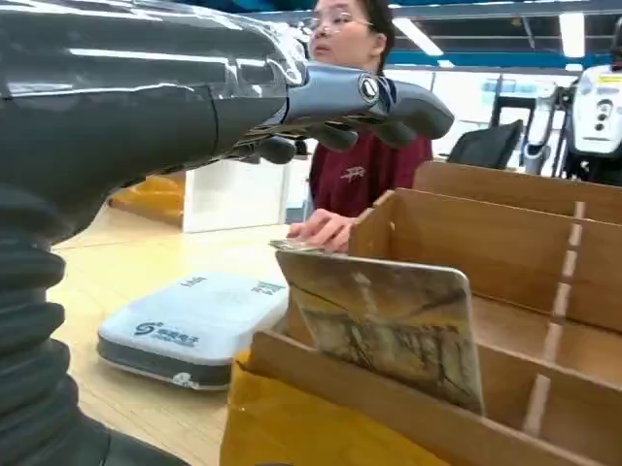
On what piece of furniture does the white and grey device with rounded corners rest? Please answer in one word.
Table
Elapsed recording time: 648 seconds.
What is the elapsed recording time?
648 seconds
Estimate the distance from the camera to point (431, 324). Round it. Answer in a sentence.
I'd say 0.10 meters.
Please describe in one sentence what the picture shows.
A dark robotic hand extends above a work surface holding a white and grey device and an open brown box with a patterned flat item at its edge, while a person in a maroon top stands behind.
Quick one: depth of point (304, 399)? Round it. Answer in a sentence.
I'd say 0.14 meters.
From this vantage point, how far off is the point near (385, 325)? Round it. Answer in a sentence.
I'd say 0.11 meters.
Work out how far point (334, 419) is from the camera's viewpoint. Round it. Tell me briefly.
0.13 meters or so.
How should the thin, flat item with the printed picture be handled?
Grip it gently by its edges.
